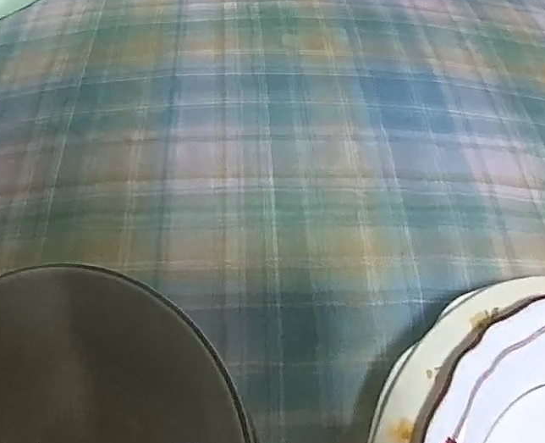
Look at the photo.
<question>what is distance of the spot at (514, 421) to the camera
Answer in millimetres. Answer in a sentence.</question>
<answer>The distance from the camera to the spot at (514, 421) is 197 millimetres.</answer>
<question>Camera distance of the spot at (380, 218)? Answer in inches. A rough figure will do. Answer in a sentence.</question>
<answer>The estimated depth of the spot at (380, 218) from the camera is 11 inches.</answer>
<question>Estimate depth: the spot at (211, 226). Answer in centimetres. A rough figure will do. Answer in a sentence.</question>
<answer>In this image, the depth of the spot at (211, 226) is roughly 28 centimetres.</answer>
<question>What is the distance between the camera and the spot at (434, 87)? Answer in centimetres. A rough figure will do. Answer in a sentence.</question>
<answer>In this image, the depth of the spot at (434, 87) is roughly 36 centimetres.</answer>
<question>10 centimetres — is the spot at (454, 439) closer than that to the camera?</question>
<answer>nope</answer>
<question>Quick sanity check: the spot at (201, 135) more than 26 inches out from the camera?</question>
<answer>nope</answer>
